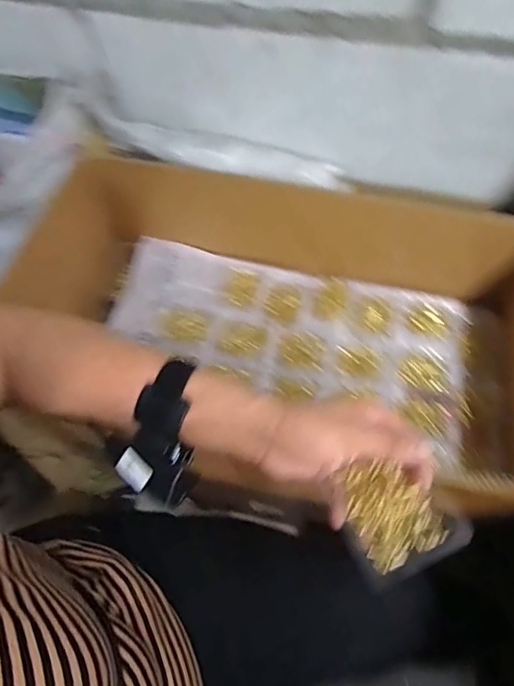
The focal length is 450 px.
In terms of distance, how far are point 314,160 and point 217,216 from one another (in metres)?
0.17

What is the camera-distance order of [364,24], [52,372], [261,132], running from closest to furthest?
[52,372], [364,24], [261,132]

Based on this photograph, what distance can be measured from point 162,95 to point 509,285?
54.2 cm

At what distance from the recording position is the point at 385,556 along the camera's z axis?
276mm

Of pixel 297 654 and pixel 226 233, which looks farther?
pixel 226 233

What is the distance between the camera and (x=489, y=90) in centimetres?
51.4

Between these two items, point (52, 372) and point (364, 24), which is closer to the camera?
point (52, 372)

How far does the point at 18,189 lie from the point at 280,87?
0.34 m

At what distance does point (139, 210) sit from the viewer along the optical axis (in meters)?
0.64

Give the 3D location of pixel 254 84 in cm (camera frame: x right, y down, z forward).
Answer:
(0.3, -33.4, 60.1)

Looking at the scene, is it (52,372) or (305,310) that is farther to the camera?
(305,310)

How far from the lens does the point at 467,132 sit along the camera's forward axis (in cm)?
56.1

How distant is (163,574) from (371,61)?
2.318 feet

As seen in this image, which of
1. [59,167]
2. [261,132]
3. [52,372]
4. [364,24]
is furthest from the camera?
[261,132]

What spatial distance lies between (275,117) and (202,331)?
1.018 feet

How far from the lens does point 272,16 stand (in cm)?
52.9

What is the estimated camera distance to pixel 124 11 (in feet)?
1.90

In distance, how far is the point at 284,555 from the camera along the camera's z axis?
2.016ft

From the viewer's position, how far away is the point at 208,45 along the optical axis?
582 mm

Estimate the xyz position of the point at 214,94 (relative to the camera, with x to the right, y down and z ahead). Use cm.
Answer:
(-5.1, -33.3, 63.1)

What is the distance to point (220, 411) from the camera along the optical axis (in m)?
0.31

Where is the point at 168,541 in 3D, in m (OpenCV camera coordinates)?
(-0.120, 0.282, 0.640)

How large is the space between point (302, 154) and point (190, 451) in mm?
478
